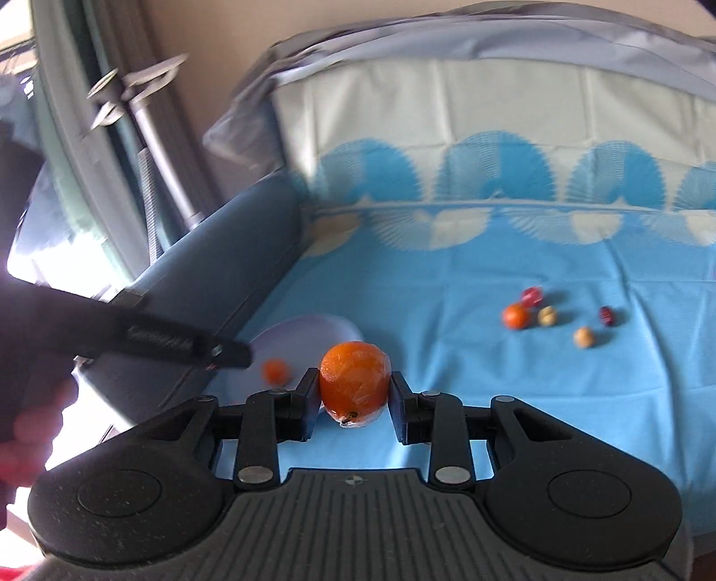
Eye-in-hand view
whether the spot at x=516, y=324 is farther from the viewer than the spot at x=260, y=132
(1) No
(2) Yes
(1)

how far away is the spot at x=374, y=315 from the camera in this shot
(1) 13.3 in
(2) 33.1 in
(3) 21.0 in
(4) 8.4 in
(3)

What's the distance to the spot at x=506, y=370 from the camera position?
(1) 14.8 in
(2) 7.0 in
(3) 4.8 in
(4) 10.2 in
(1)

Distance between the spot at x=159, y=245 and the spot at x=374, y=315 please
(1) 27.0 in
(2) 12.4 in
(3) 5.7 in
(1)

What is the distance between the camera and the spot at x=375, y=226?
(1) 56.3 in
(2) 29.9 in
(2)

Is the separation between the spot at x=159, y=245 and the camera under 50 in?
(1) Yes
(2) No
(1)

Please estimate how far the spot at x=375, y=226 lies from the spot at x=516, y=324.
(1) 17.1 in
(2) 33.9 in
(1)

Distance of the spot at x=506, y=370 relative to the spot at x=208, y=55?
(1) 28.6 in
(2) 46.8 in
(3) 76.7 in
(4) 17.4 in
(2)

